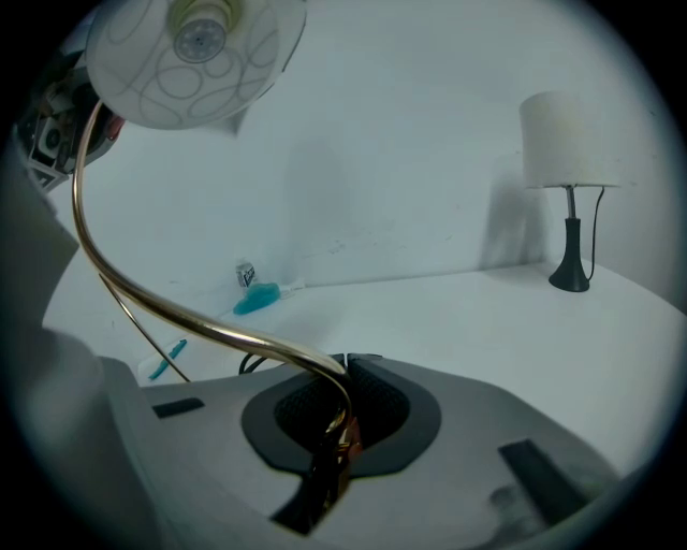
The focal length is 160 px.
Work out which of the spot at pixel (246, 192) and the spot at pixel (383, 132) is closer to the camera. the spot at pixel (383, 132)
Work out which of the spot at pixel (339, 318) and the spot at pixel (455, 322) is closer to the camera. the spot at pixel (455, 322)
Work out which of the spot at pixel (412, 130) and the spot at pixel (321, 146) is closer to the camera. the spot at pixel (412, 130)
depth from camera for the spot at pixel (427, 247)
Answer in cm. Round it. Don't use digits. forty-two centimetres
How much distance lies between the spot at pixel (321, 146) and the spot at pixel (246, 192), point to point in cm? Round it. Don't use digits. forty-one centimetres
Estimate how far the spot at pixel (339, 318) lies from the spot at pixel (412, 130) in the physical scene. Answer in cm. Round it. Don't use digits. fifty-two centimetres
Calculate the distance from the spot at pixel (455, 322) to the spot at pixel (427, 247). Answer in cm. Round it. Don't use digits. twenty-six centimetres
